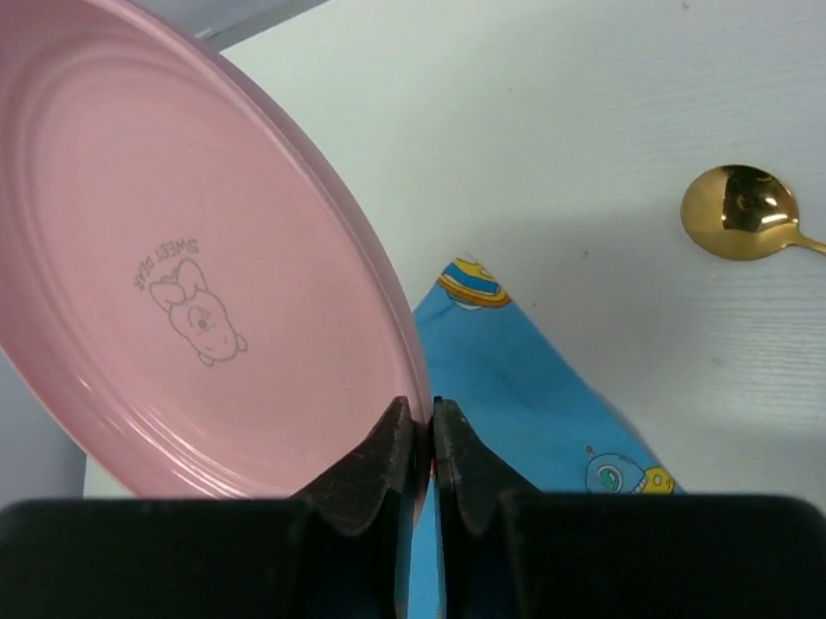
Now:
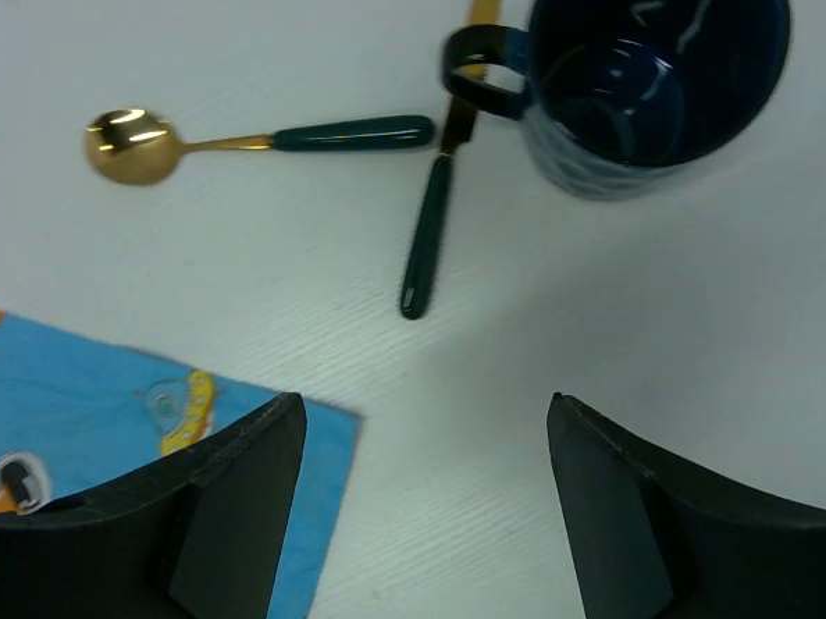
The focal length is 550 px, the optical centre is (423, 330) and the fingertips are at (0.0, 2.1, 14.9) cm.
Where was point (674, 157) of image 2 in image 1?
out of view
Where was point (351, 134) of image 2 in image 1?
out of view
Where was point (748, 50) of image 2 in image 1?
out of view
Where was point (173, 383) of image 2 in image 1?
[630, 464]
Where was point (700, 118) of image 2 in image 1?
out of view
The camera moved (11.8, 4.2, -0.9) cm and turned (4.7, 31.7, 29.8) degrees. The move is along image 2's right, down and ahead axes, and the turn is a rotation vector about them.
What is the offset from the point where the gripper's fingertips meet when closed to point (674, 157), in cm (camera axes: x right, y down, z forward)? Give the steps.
In image 1: out of view, so can't triangulate
Estimated depth ≈ 20.1 cm
Right of the camera = (x - centre x) × depth / focal length = (674 - 423) × 20.1 / 550 = 9.2 cm
Down from the camera = (y - centre y) × depth / focal length = (157 - 330) × 20.1 / 550 = -6.3 cm
Offset = (right, down, depth) - fingertips = (9.2, -6.3, 20.1) - (0.0, 2.1, 14.9) = (9.2, -8.4, 5.2) cm
Between the fingers? no
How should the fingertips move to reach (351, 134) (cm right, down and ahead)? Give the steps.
In image 1: out of view, so can't triangulate
Estimated depth ≈ 28.3 cm
Right of the camera = (x - centre x) × depth / focal length = (351 - 423) × 28.3 / 550 = -3.7 cm
Down from the camera = (y - centre y) × depth / focal length = (134 - 330) × 28.3 / 550 = -10.1 cm
Offset = (right, down, depth) - fingertips = (-3.7, -10.1, 28.3) - (0.0, 2.1, 14.9) = (-3.7, -12.2, 13.4) cm
Between the fingers? no
